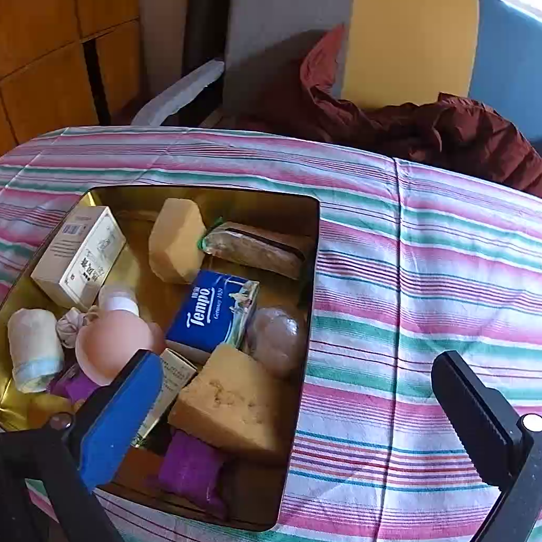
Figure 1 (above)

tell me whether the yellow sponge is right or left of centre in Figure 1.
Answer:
Left.
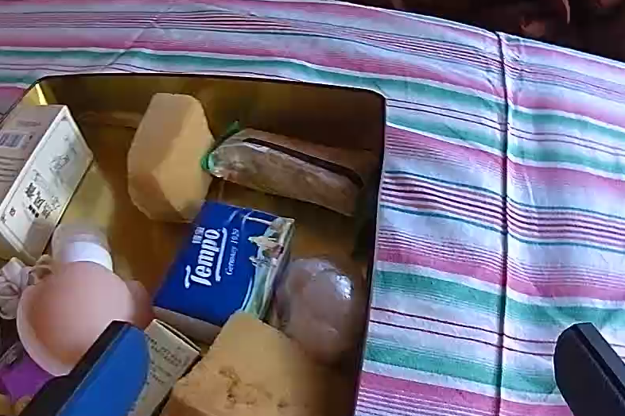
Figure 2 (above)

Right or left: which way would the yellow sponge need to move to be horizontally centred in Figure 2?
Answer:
Right.
